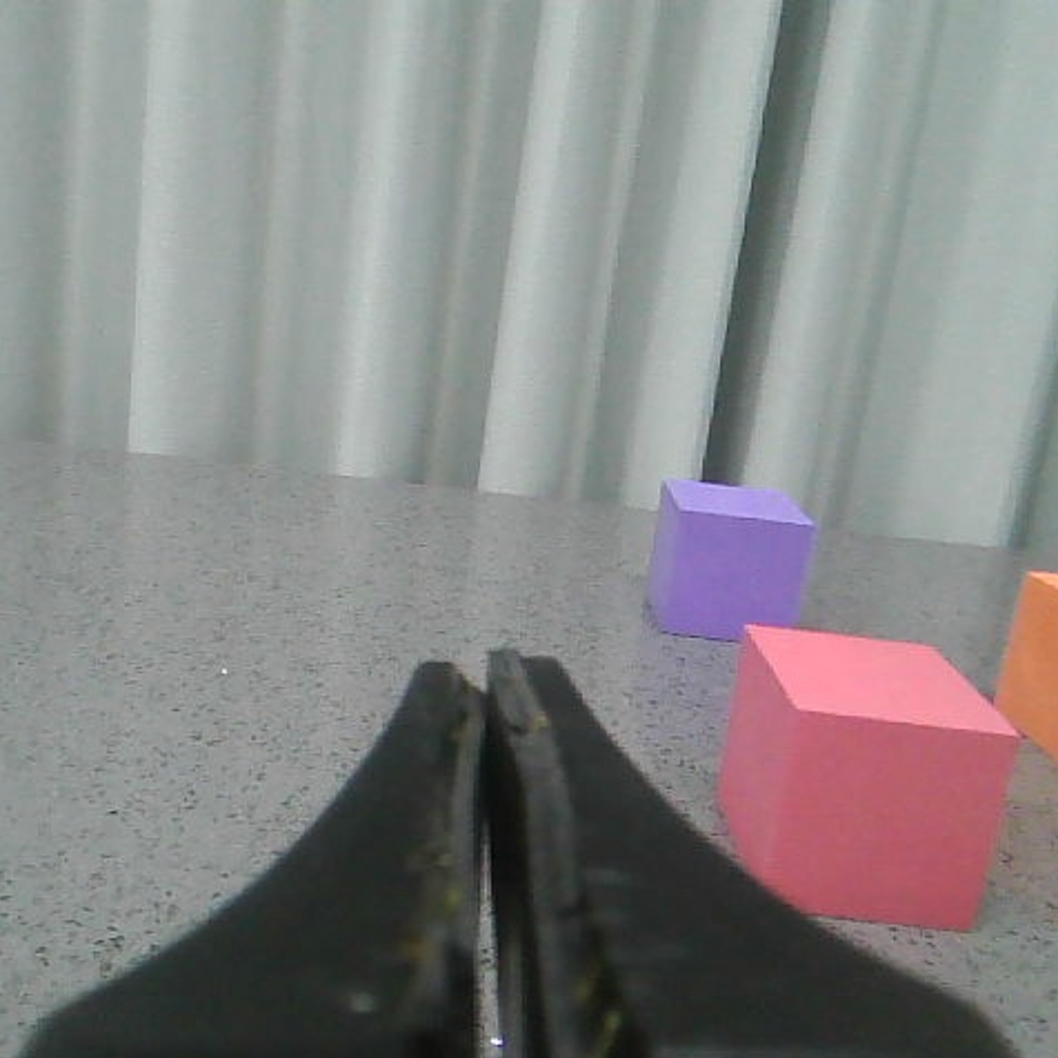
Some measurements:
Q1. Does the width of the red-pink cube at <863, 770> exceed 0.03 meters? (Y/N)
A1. Y

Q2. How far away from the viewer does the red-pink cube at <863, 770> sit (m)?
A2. 0.295

